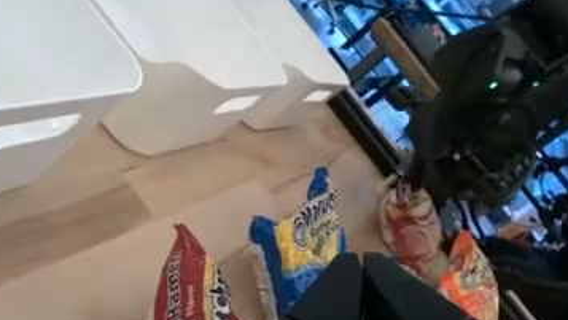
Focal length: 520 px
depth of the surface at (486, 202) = 21.1 inches
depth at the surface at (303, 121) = 26.1 inches
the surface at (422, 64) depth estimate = 88.1 inches
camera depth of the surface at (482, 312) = 22.8 inches
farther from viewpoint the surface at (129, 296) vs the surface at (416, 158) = The surface at (416, 158)
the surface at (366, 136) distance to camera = 30.6 inches
